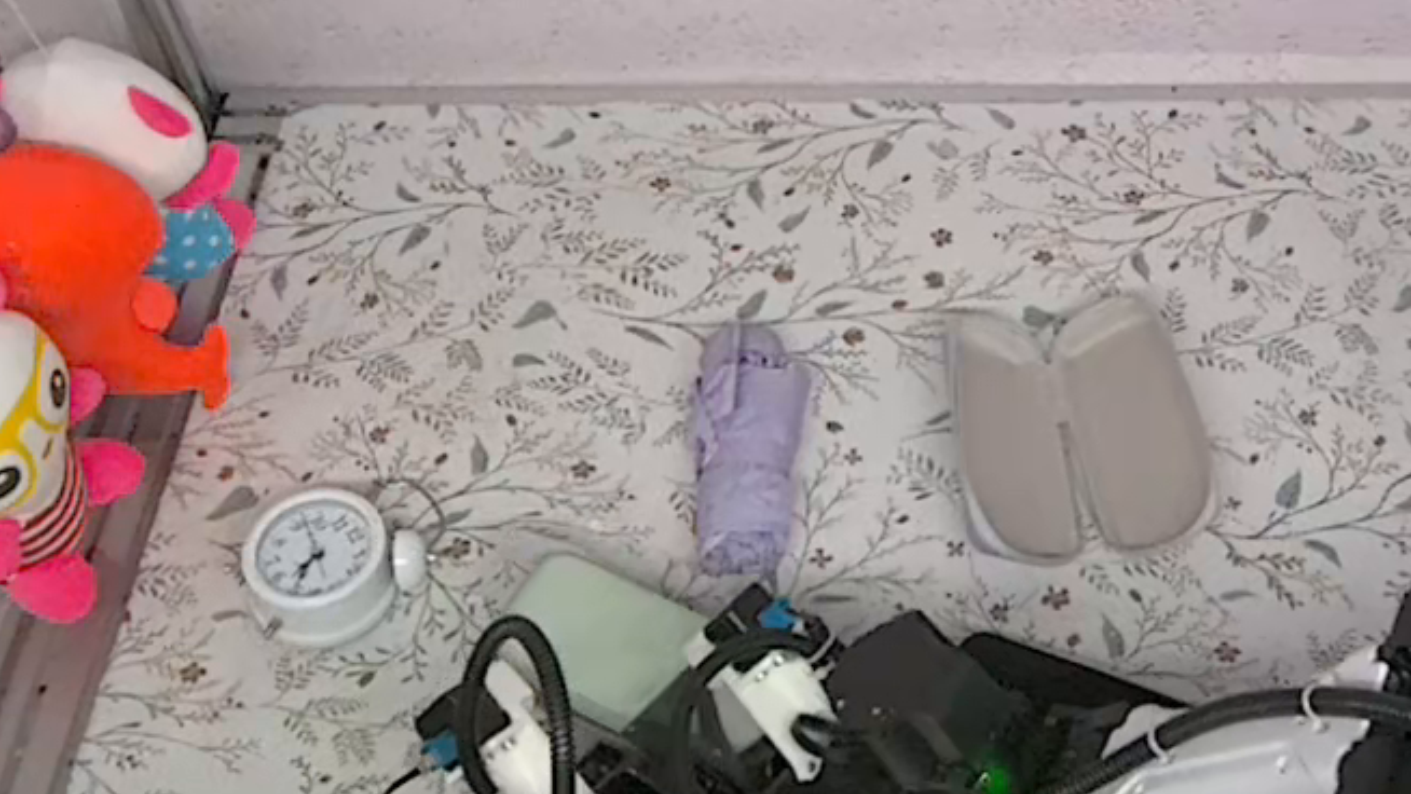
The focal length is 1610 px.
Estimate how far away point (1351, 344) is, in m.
1.098
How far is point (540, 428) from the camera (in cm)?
105.3
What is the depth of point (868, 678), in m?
0.721
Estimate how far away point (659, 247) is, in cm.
115.1
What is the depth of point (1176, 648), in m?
0.955
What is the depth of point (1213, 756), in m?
0.614
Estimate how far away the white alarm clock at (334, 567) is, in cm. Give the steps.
Real size ~ 10.9 cm
Opposite edges: (238, 567), (430, 567)
Size in pixels = 430 - 238 = 192 px
Distance = focal length * real size / size in pixels = 1610 * 10.9 / 192 = 91.4 cm
